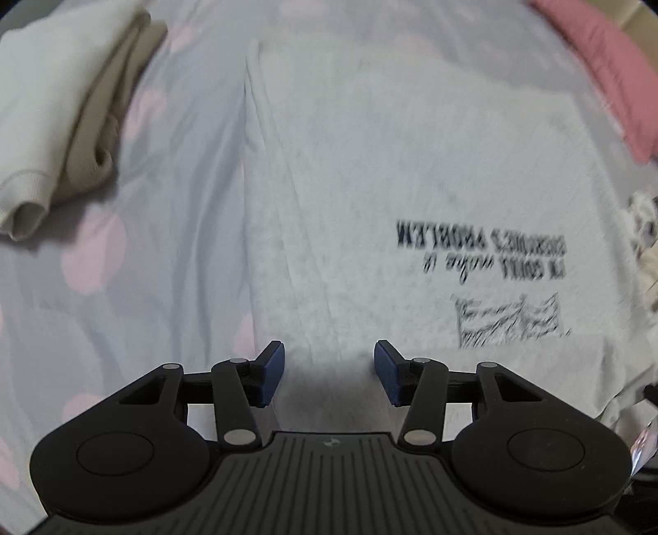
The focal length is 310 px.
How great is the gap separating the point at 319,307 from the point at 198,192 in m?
0.134

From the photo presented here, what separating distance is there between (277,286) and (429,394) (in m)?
0.151

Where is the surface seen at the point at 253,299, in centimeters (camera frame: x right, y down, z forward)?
(-5.4, 1.8, 20.9)

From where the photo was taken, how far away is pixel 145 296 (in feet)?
0.654

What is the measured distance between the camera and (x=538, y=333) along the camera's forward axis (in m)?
0.244

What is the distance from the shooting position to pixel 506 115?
32.6 centimetres

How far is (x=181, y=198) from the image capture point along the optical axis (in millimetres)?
222

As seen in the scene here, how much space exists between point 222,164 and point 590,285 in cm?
42.4

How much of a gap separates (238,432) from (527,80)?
0.618 meters

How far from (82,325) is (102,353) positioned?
31mm

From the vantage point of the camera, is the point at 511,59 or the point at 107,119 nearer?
the point at 107,119

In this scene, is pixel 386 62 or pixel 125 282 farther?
pixel 386 62

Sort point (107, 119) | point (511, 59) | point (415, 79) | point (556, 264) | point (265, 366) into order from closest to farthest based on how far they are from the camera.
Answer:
point (265, 366) → point (107, 119) → point (556, 264) → point (415, 79) → point (511, 59)

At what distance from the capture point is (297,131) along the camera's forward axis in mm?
255

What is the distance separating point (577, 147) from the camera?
315mm

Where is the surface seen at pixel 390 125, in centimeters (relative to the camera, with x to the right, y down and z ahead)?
(6.0, -14.7, 27.7)

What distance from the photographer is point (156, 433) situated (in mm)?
56

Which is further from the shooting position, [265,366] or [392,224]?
[392,224]

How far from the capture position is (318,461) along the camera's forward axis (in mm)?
54

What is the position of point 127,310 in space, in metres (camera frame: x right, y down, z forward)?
(-0.154, 0.028, 0.194)

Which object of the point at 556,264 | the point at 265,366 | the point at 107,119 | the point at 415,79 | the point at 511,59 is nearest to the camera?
the point at 265,366

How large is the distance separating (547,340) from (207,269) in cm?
31.4

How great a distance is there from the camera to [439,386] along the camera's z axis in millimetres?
84
